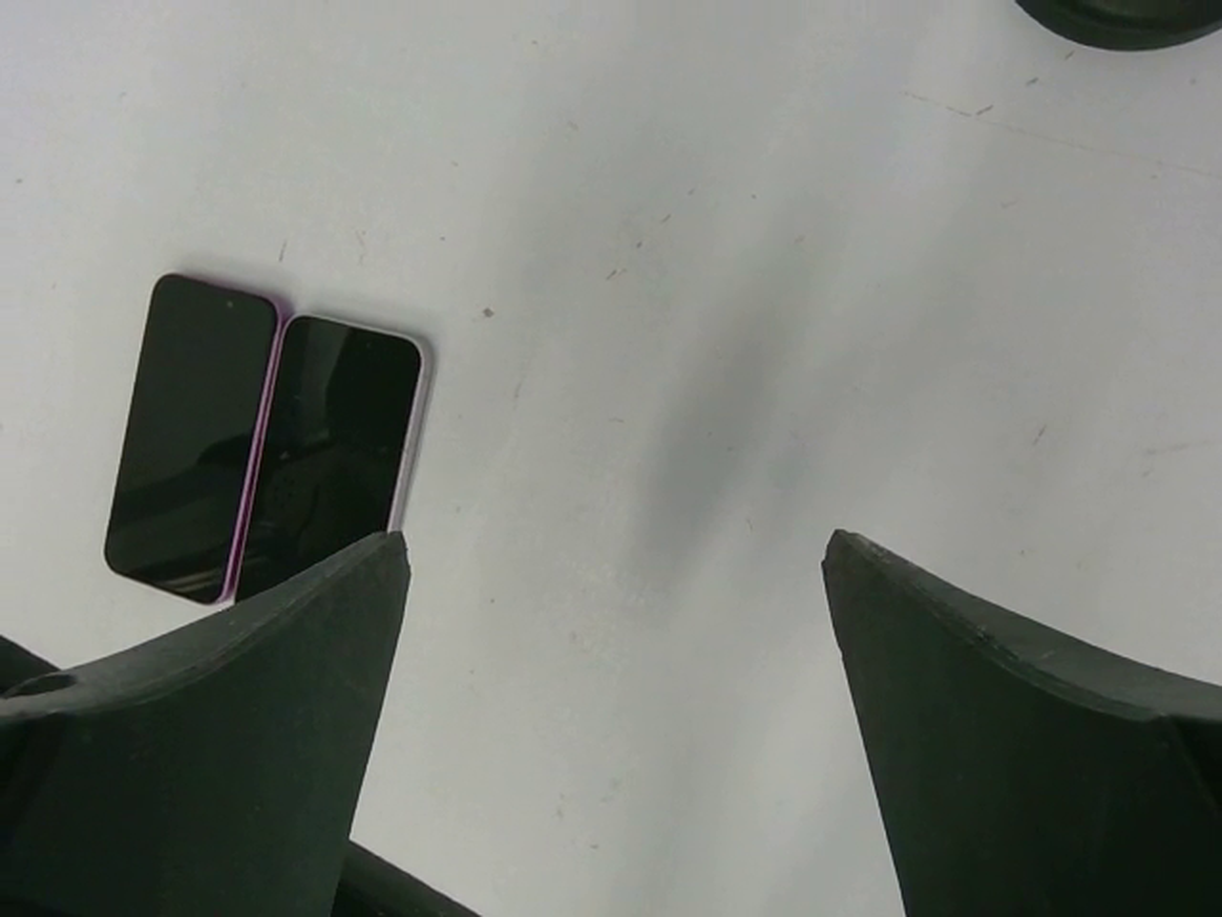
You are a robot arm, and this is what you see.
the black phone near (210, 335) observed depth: 34 centimeters
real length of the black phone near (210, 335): 14 centimeters
